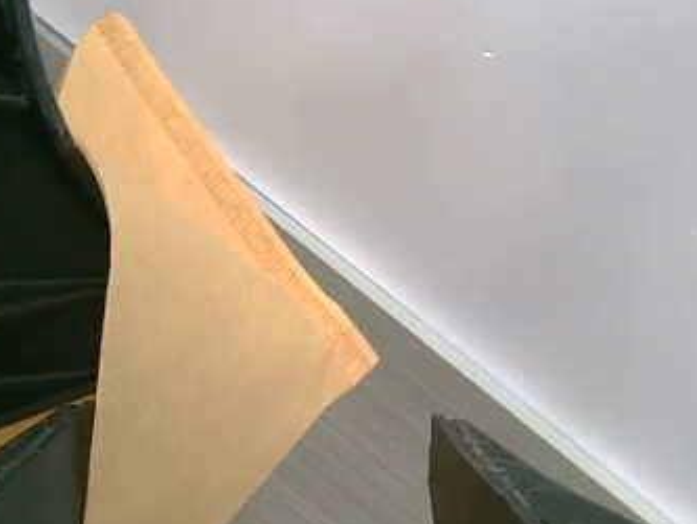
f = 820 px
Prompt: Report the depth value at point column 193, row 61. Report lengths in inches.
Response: 29.9 in

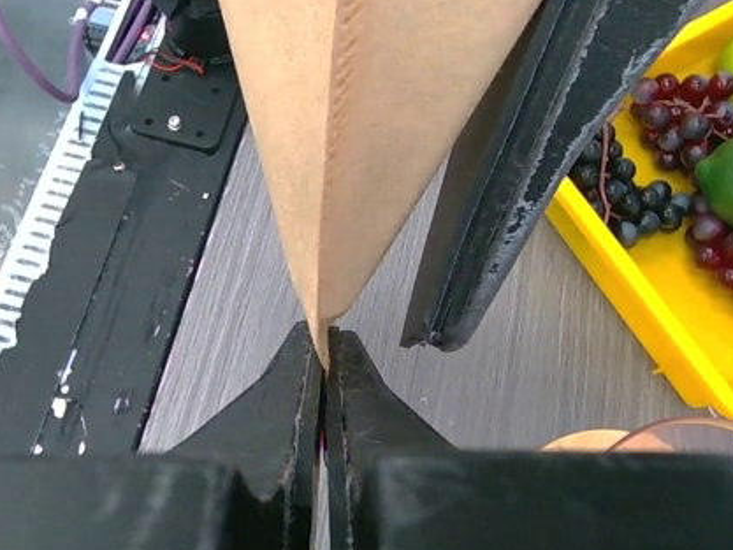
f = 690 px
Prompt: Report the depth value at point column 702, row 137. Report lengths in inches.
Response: 20.0 in

